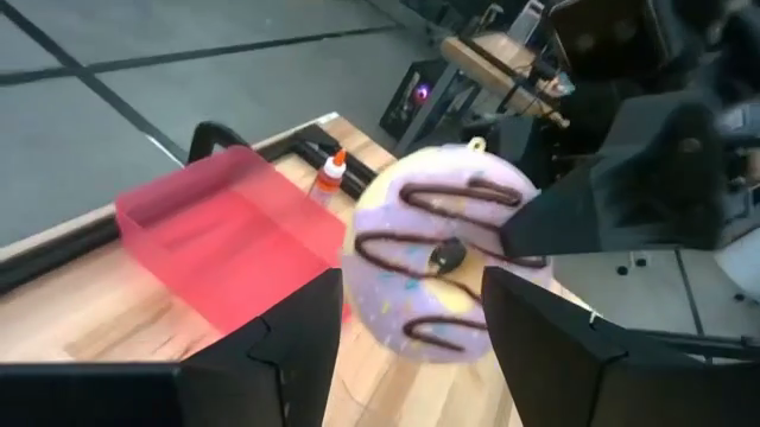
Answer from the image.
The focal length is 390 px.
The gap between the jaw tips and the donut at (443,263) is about 4 centimetres.
